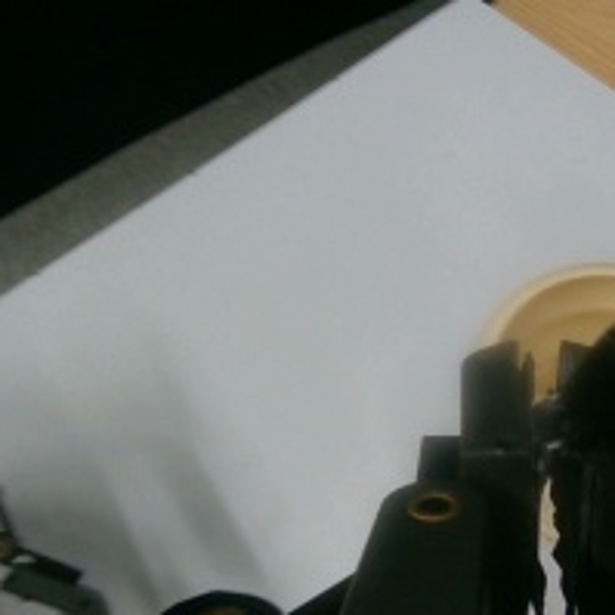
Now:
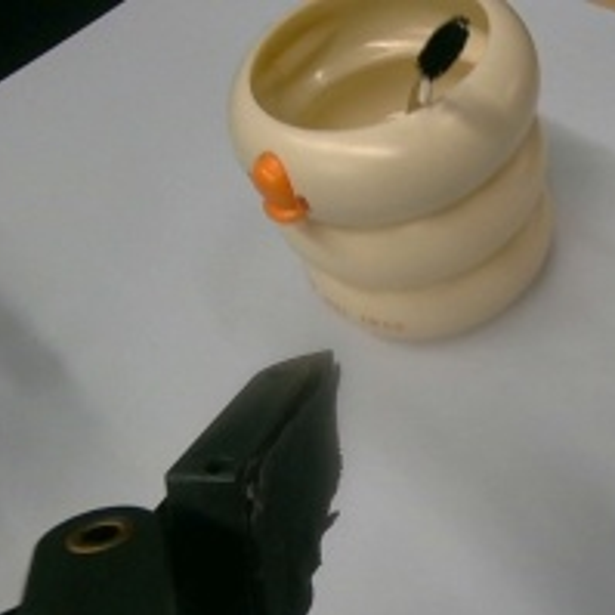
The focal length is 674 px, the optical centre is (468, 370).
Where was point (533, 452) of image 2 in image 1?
out of view
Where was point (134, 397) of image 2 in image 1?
[329, 544]
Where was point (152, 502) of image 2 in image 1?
out of view
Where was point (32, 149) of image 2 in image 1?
[232, 255]
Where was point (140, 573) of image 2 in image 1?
on the gripper
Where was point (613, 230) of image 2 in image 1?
out of view
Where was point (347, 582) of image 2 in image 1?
out of view
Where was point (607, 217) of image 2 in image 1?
out of view
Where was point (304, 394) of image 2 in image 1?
on the gripper
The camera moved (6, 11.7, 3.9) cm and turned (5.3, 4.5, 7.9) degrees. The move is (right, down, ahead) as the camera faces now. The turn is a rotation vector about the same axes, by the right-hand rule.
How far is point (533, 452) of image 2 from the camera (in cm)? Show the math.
Match in image 1: out of view, so can't triangulate
Depth: about 23.8 cm
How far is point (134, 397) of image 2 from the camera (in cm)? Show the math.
Match in image 1: (329, 544)
Lens distortion: small
With the camera's turn undone = (329, 544) rotated by (-5.3, -4.5, -7.9) degrees = (299, 638)
Parallax in y = 638 - 397 = 241 px
Pixels from centre = 638 - 370 = 268 px
Depth = (focal length * move down - pixels from centre * move ahead) / parallax = (674 * 11.7 - 268 * 3.9) / 241 = (7885.8 - 1045.2) / 241 = 6840.6 / 241 = 28.4 cm
